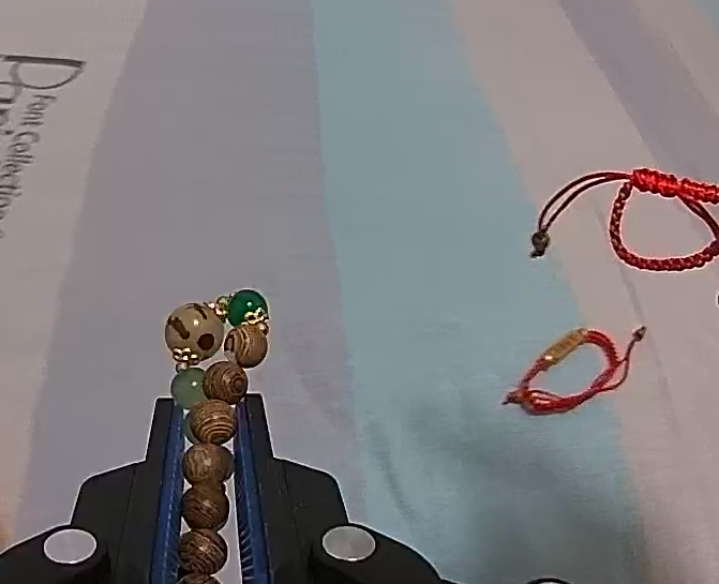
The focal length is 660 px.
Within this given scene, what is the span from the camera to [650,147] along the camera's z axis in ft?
1.793

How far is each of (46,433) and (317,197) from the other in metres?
0.219

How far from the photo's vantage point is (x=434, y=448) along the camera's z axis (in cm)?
31.2

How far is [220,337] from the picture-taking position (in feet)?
0.418

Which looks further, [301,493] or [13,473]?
[13,473]

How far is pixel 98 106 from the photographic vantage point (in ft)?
1.402

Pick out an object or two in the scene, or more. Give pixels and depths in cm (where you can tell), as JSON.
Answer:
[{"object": "striped bedsheet", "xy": [384, 13], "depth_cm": 59.2}, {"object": "wooden bead bracelet", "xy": [207, 495]}]

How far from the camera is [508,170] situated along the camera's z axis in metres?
0.469

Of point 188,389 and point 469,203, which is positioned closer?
point 188,389

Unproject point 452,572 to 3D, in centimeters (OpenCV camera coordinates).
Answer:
(4.6, 12.4, 27.5)

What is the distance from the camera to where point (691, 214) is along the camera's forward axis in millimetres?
491

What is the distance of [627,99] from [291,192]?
383 millimetres

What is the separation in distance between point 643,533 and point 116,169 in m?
0.373

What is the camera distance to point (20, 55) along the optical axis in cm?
45.6

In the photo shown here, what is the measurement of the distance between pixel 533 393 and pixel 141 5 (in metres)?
0.463

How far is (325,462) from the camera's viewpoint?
29.6cm

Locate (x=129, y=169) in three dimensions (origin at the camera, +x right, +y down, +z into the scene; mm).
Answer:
(-143, -77, 391)

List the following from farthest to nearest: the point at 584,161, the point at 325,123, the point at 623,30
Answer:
the point at 623,30, the point at 584,161, the point at 325,123
